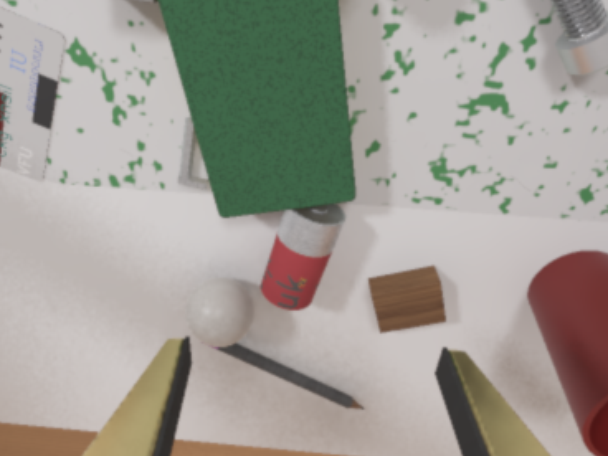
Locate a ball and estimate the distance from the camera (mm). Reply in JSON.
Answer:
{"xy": [220, 311], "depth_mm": 264}

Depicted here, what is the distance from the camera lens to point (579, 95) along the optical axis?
24.0 centimetres

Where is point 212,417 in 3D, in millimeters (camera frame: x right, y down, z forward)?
(-77, 157, 375)

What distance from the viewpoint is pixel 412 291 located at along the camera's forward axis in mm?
283

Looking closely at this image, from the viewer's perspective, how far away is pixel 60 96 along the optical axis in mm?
234

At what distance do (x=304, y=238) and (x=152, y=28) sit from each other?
125 mm

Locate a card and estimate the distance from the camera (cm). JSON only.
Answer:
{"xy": [0, 85], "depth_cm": 22.9}

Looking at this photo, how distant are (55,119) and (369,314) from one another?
0.223 m

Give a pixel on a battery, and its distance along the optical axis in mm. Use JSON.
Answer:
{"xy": [301, 255], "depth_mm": 249}

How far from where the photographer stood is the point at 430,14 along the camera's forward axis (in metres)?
0.219

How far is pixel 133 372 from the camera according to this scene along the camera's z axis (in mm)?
346

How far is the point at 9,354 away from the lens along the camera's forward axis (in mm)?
336

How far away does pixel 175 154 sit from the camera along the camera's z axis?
252 millimetres

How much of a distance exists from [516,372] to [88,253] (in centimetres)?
30.8

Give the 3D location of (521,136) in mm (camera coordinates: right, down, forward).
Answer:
(110, -46, 251)

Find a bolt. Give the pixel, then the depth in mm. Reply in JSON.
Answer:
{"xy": [580, 12], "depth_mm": 203}

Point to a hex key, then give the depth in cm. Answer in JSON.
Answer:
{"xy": [189, 159], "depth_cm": 24.8}

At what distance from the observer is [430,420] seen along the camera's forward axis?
14.80 inches

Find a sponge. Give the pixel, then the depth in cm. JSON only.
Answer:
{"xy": [265, 80], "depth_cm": 20.6}
